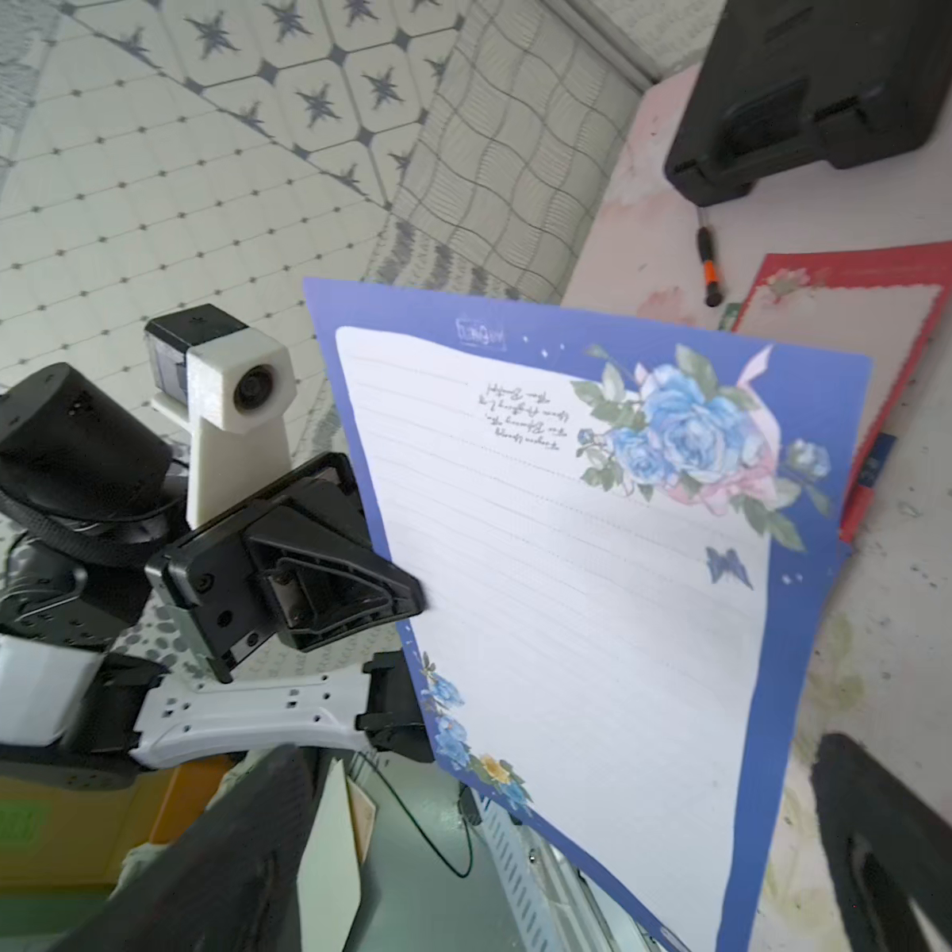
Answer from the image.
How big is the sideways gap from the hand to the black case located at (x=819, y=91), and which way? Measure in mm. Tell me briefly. Something like 184 millimetres right.
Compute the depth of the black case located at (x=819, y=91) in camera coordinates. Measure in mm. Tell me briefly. Approximately 374 millimetres.
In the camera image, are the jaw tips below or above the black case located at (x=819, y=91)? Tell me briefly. In the camera image, the jaw tips are below the black case located at (x=819, y=91).
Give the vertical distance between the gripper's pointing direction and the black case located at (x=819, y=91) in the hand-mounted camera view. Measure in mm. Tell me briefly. Estimate: 140 millimetres up.
